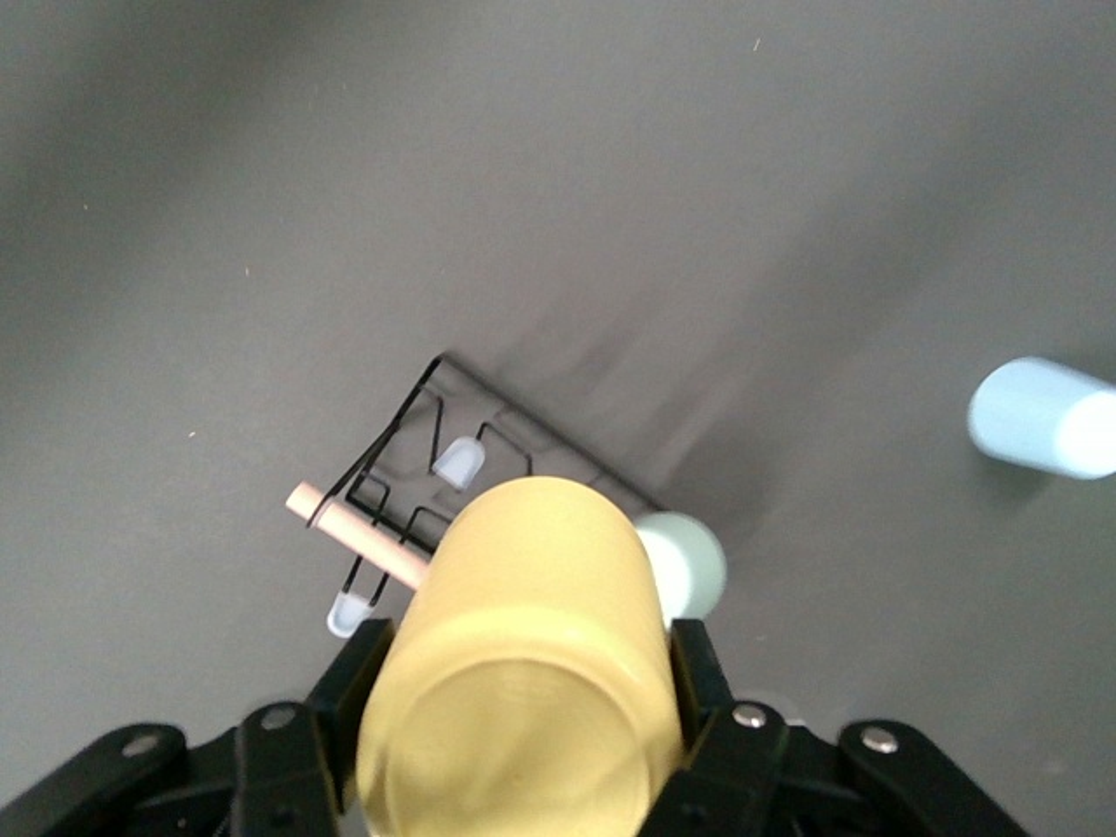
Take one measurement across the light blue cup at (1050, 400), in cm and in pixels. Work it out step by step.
Actual size ≈ 7.6 cm
Endpoints: (1034, 468), (1060, 364)
Size in the image = √((1060 − 1034)² + (468 − 364)²) = 107 px
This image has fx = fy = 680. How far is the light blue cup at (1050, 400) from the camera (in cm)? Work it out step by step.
Depth = focal length × actual size / size in the image = 680 × 7.6 / 107 = 48.3 cm
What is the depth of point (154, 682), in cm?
53.6
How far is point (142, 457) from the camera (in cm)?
49.6
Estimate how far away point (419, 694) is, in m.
0.120
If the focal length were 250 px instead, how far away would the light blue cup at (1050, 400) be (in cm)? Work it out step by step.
Depth = focal length × actual size / size in the image = 250 × 7.6 / 107 = 17.8 cm
